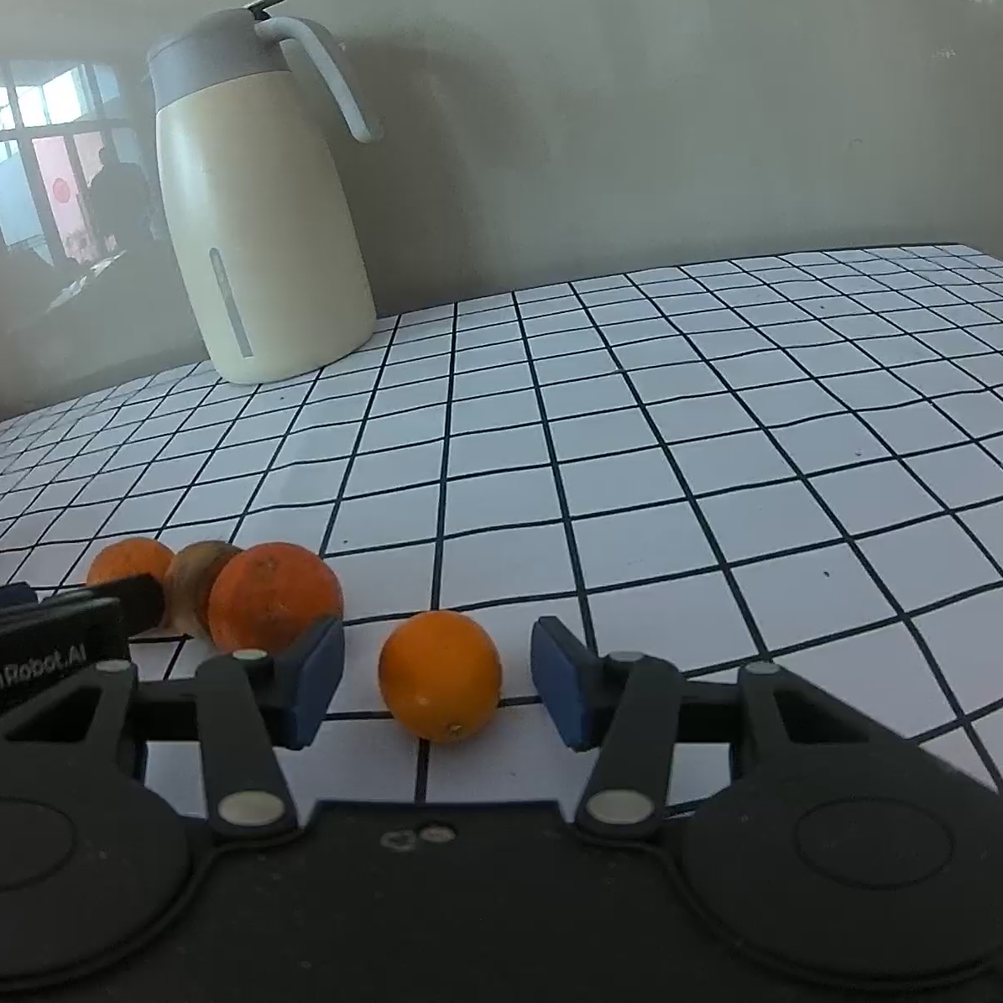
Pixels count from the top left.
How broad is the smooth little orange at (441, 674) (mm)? Approximately 28 millimeters
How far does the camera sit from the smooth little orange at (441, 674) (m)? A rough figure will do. Approximately 0.13 meters
